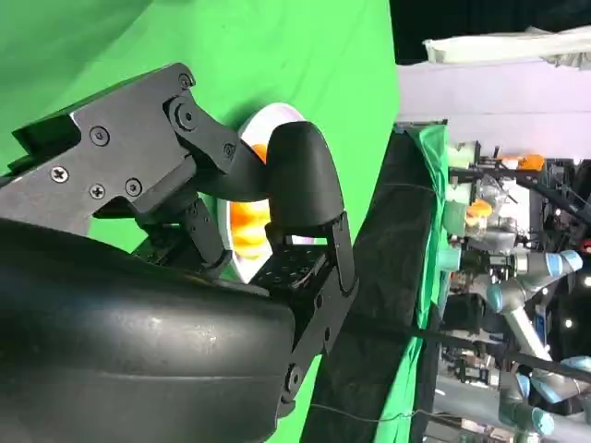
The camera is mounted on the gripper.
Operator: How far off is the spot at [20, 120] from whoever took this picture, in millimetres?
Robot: I'd estimate 188 mm.
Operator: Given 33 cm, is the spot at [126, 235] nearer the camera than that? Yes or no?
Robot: yes
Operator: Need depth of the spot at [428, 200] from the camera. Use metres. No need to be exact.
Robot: Roughly 1.13 m from the viewpoint.
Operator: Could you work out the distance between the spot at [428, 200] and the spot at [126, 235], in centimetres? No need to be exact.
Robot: It's about 102 cm.
